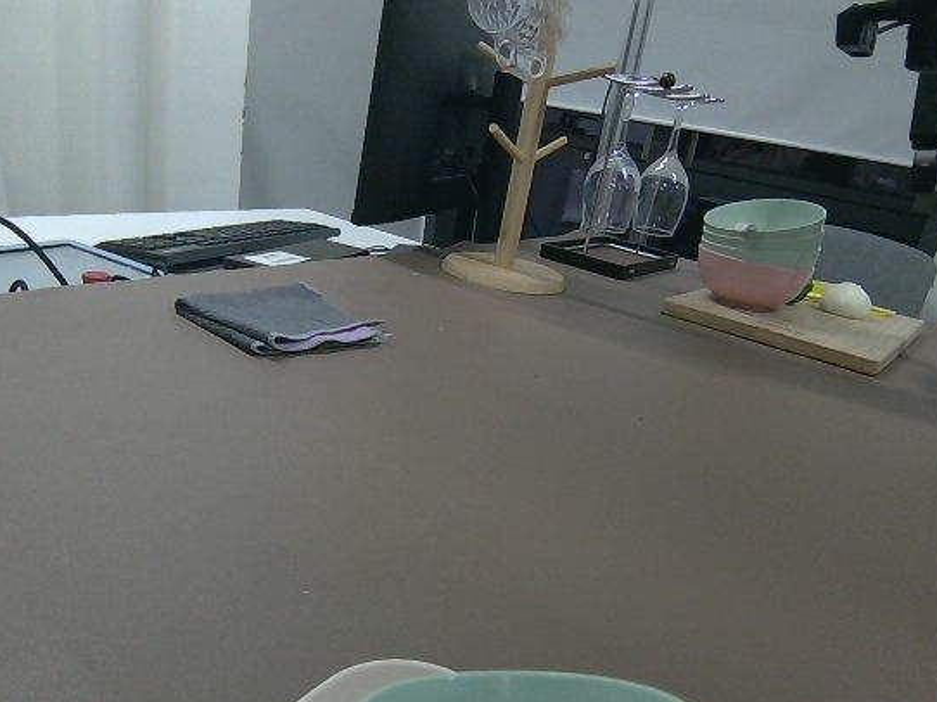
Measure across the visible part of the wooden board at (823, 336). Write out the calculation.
Actual span ≈ 25.3 cm
Endpoints: (677, 317), (904, 347)
Span in the image = sqrt((904 - 677)^2 + (347 - 317)^2) = 229 px
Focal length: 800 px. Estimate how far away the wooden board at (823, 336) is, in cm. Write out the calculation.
Depth = focal length * actual span / span in the image = 800 * 25.3 / 229 = 88.4 cm
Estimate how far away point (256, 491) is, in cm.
39.4
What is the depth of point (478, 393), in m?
0.575
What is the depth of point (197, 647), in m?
0.286
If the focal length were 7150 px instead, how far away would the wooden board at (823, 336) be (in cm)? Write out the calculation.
Depth = focal length * actual span / span in the image = 7150 * 25.3 / 229 = 789.9 cm
